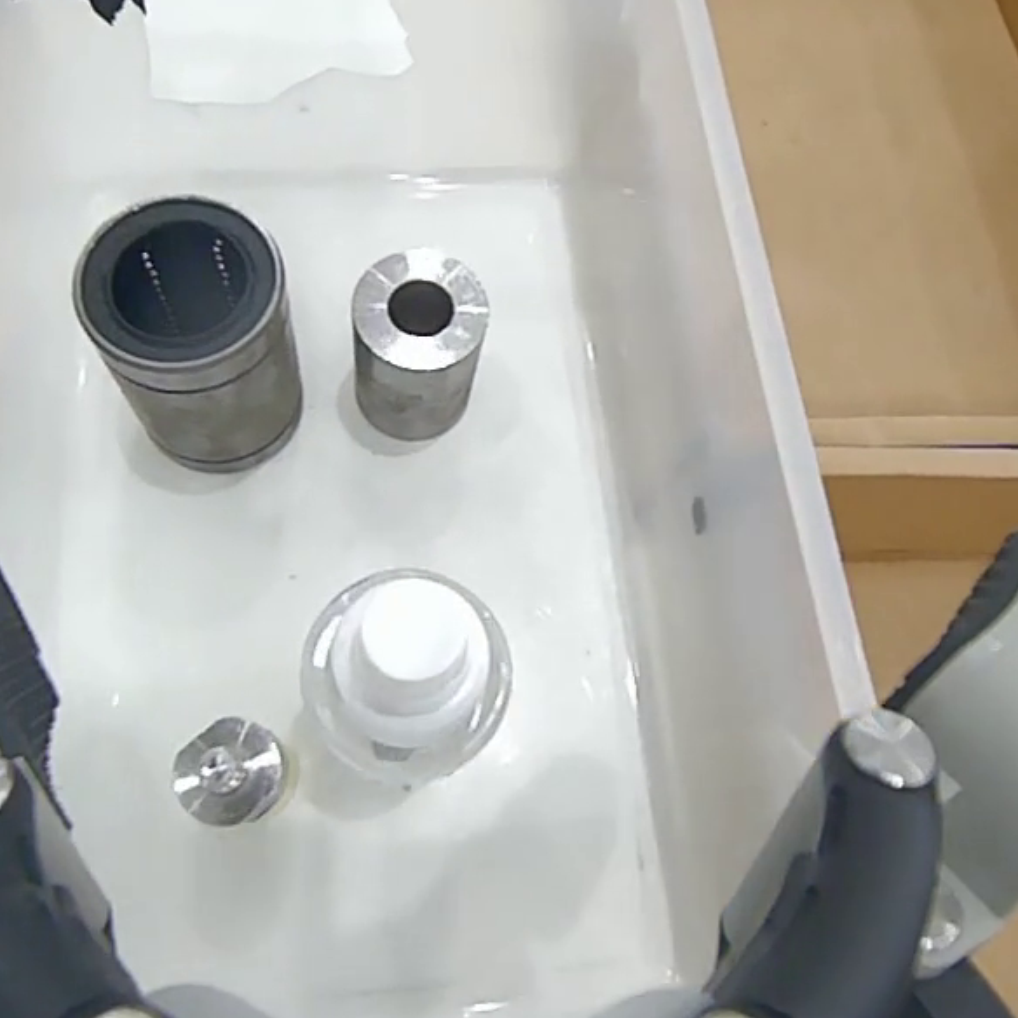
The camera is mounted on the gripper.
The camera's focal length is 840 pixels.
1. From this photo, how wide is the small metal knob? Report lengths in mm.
Approximately 25 millimeters.
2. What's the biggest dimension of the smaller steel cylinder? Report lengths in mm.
Approximately 60 millimeters.
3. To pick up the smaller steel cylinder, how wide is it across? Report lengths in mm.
Approximately 35 millimeters.
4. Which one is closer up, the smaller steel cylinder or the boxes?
The smaller steel cylinder.
